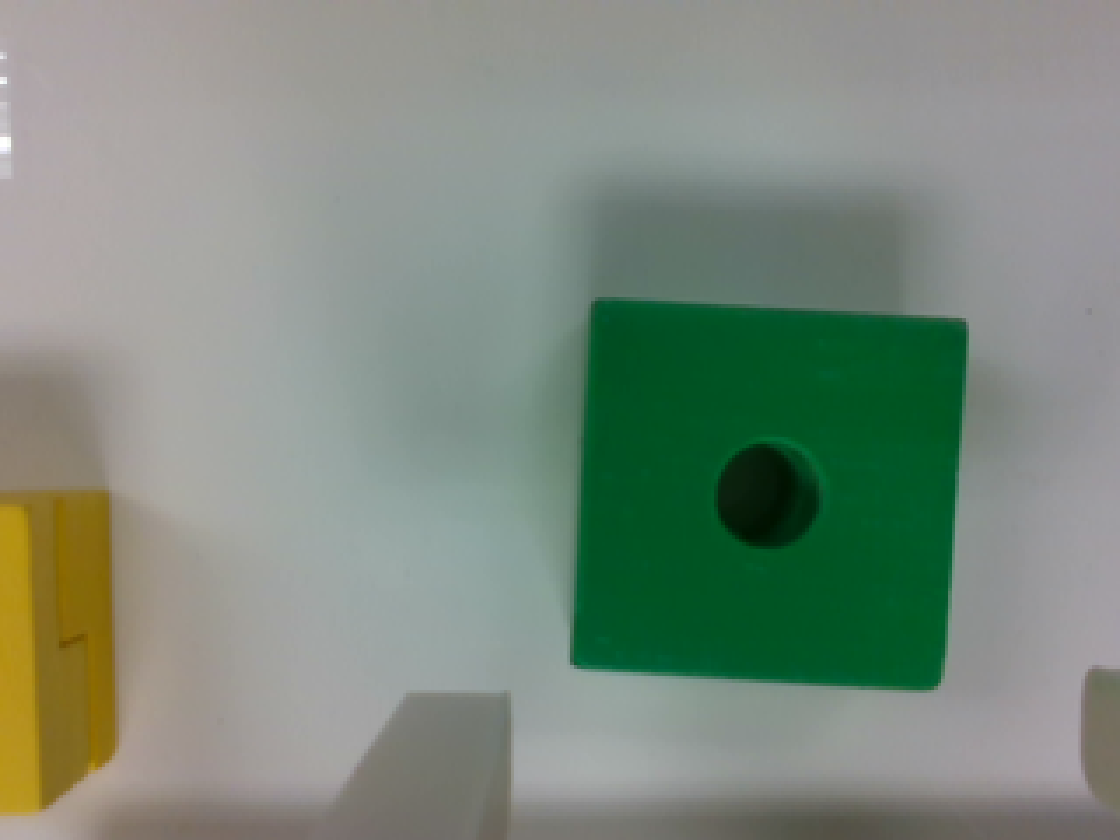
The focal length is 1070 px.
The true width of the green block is 6 cm.
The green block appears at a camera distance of 19 cm.
